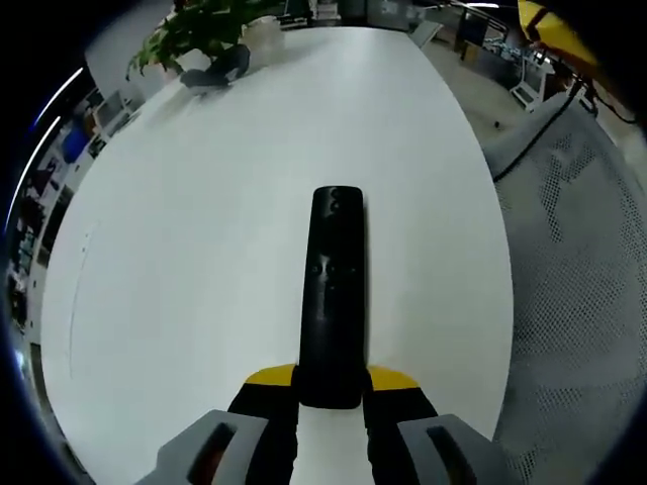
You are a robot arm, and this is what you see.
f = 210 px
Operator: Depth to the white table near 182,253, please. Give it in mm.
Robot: about 162 mm
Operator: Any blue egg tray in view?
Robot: no
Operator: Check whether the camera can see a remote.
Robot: yes
